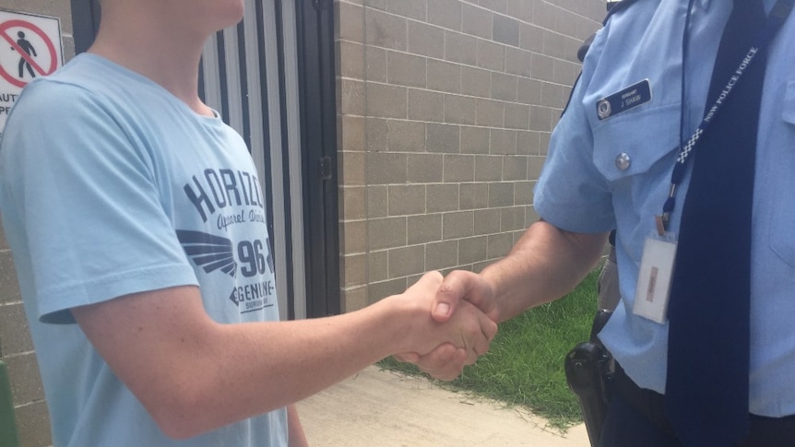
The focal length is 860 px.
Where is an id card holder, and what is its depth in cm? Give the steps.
Position in the image: (655, 277)
Edges: (649, 319), (665, 233)
Size in the image = sqrt((665 - 649)**2 + (319 - 233)**2) = 87 px
True size ~ 9.0 cm
Distance = focal length * true size / size in the image = 860 * 9.0 / 87 = 89.0 cm
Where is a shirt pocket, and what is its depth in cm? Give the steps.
Position in the image: (637, 167)
Edges: (630, 255), (643, 110)
Size in the image = sqrt((643 - 630)**2 + (255 - 110)**2) = 146 px
True size ~ 15.8 cm
Distance = focal length * true size / size in the image = 860 * 15.8 / 146 = 93.1 cm
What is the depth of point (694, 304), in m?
0.838
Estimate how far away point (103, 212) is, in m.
0.705
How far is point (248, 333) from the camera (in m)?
0.765
